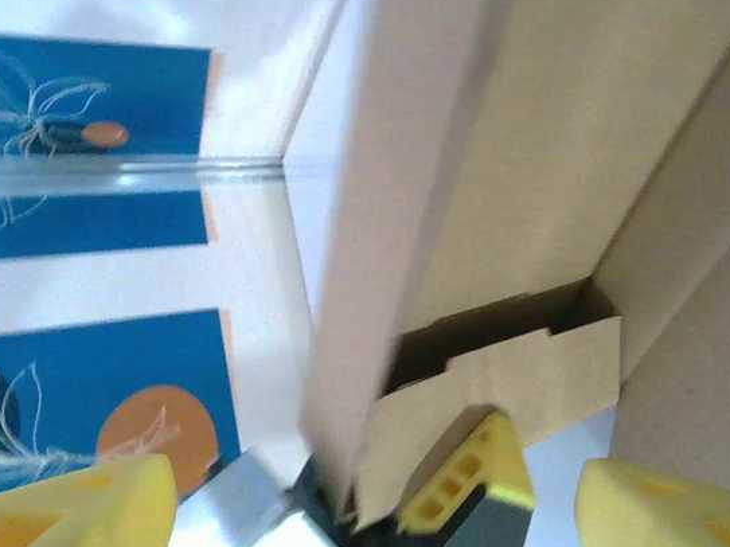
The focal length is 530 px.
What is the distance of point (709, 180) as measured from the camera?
22.8 centimetres

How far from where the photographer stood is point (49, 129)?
728mm

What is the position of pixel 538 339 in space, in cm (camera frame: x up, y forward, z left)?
(-3.0, 23.7, -7.8)

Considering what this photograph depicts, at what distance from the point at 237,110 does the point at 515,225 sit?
2.090ft

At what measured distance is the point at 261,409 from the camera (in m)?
0.795

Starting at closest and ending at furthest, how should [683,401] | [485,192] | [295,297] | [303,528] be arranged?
[303,528]
[485,192]
[683,401]
[295,297]

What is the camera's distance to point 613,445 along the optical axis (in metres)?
0.285

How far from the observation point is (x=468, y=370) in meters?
0.215

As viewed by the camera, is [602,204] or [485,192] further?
[602,204]

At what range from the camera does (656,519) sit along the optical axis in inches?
2.67

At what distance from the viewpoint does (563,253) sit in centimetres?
25.9

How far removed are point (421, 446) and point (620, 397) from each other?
0.136 m

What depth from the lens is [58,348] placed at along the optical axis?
0.736 metres

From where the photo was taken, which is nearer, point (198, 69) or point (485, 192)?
point (485, 192)

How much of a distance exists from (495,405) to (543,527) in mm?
175

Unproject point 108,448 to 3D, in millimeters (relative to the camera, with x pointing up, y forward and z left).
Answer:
(-239, 711, 351)

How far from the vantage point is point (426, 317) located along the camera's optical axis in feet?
0.751

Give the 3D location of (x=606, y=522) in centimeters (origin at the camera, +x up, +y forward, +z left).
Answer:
(-3.9, 8.1, -3.8)

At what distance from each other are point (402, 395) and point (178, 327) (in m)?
0.673

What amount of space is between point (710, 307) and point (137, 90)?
27.21 inches

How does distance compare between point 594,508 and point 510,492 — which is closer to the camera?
point 594,508

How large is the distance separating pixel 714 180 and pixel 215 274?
734 millimetres

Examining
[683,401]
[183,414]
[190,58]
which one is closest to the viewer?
[683,401]
